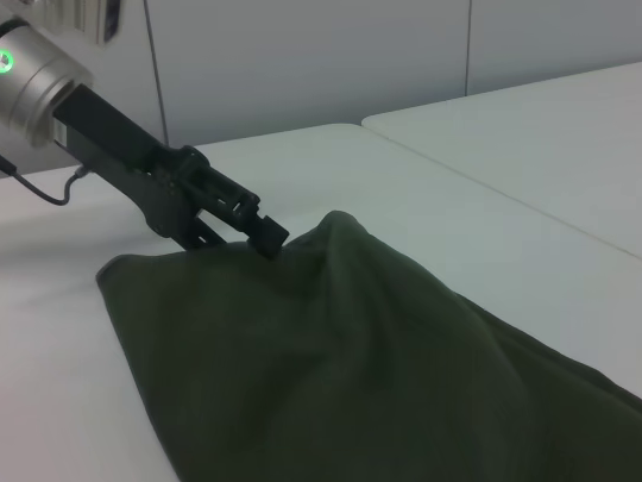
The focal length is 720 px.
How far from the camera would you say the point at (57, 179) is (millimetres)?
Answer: Roughly 712 mm from the viewpoint.
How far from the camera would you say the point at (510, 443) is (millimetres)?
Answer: Roughly 334 mm from the viewpoint.
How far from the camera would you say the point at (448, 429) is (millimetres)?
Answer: Roughly 345 mm from the viewpoint.
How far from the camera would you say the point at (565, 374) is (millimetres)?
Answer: Roughly 380 mm from the viewpoint.
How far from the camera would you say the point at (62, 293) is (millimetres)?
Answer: Roughly 502 mm from the viewpoint.
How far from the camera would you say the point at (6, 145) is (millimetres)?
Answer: Roughly 773 mm from the viewpoint.
